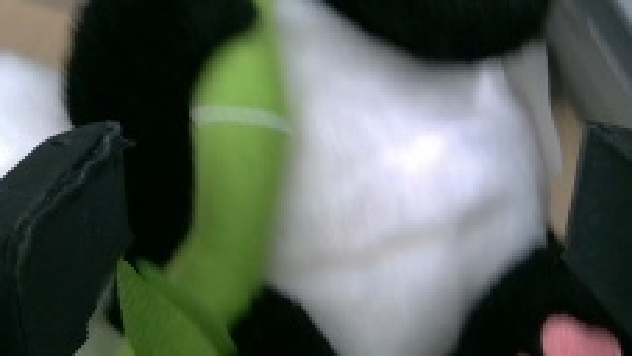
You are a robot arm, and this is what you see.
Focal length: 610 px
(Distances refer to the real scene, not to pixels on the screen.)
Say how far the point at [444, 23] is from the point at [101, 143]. 10.1 cm.
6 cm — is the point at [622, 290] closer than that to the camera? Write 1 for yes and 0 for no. 0
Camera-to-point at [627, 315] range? 8.4 cm.
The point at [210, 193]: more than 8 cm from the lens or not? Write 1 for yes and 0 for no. 1
